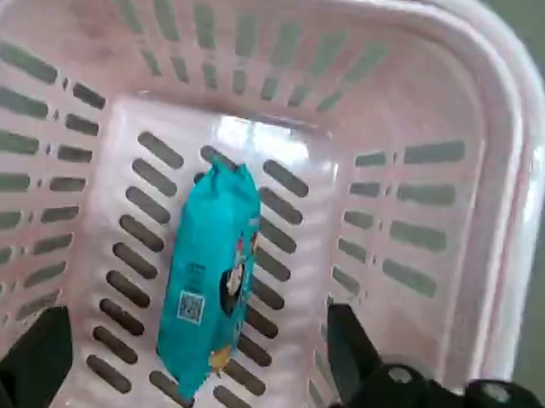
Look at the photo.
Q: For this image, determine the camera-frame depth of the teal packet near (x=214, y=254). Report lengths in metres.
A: Roughly 0.227m
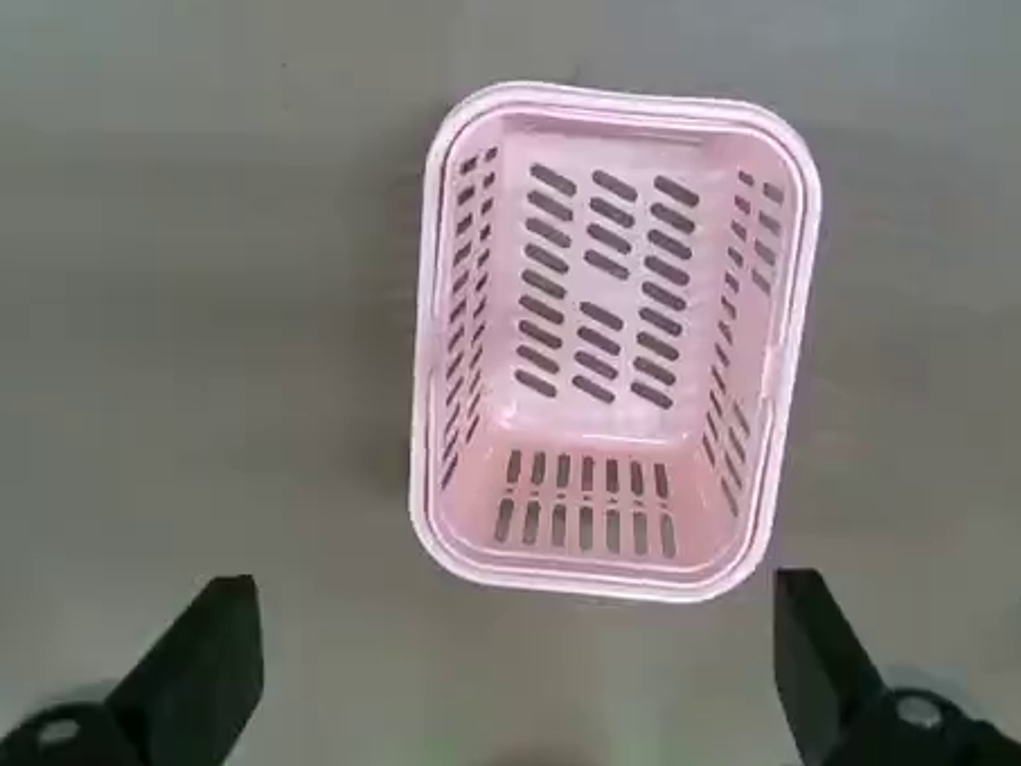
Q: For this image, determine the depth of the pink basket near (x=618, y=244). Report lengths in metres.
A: Roughly 0.593m
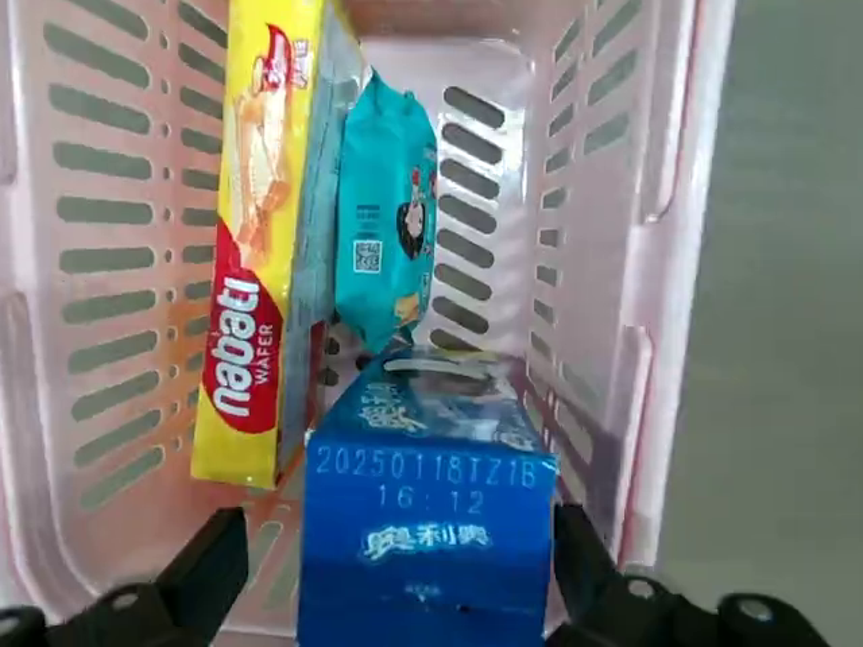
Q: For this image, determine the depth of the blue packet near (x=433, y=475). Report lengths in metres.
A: Roughly 0.118m
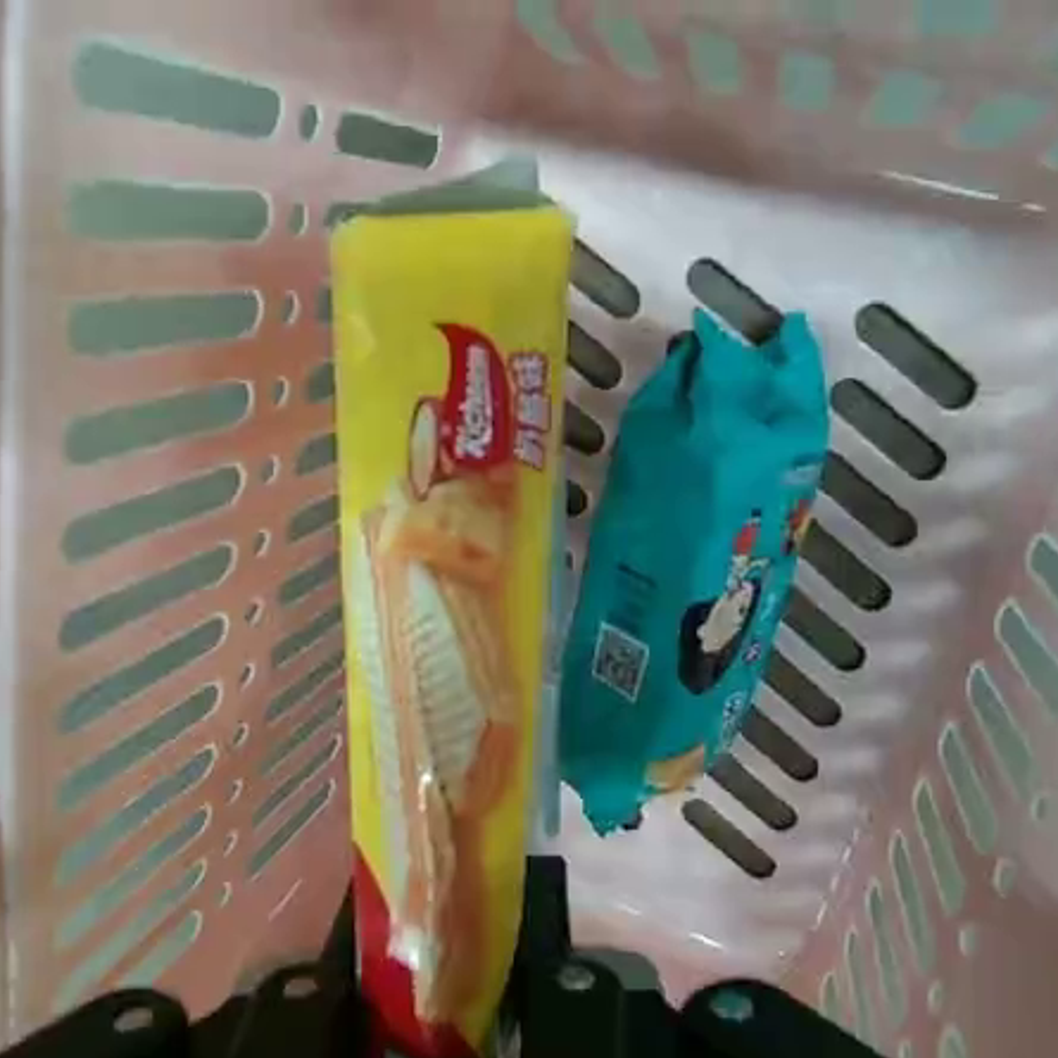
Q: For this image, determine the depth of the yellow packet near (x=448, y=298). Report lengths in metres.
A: Roughly 0.088m
